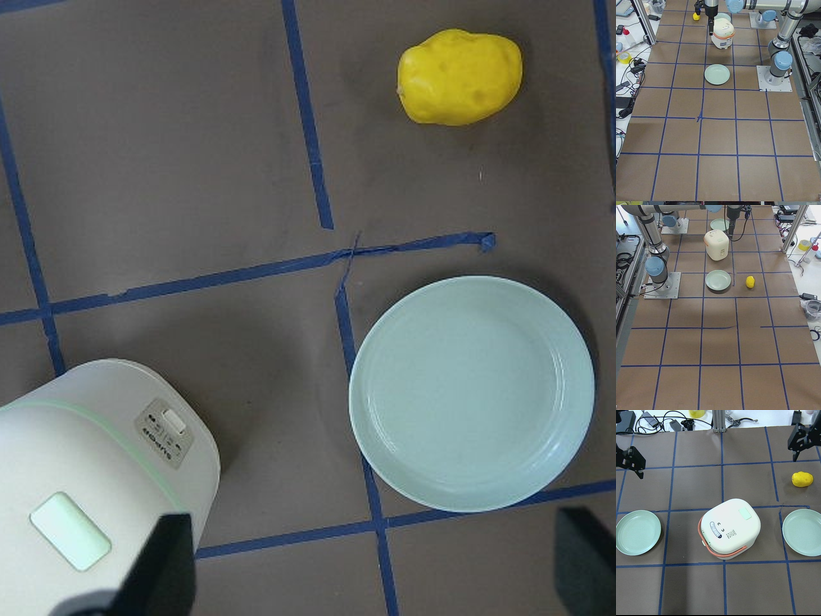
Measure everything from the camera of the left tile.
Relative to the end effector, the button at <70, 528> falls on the left.
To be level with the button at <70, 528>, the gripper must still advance 16.0 cm.
